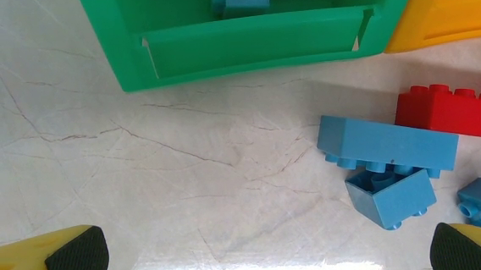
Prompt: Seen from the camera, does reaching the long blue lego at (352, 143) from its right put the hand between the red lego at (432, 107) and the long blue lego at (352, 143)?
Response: Yes

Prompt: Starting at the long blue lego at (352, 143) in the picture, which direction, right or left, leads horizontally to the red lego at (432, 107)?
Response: Right

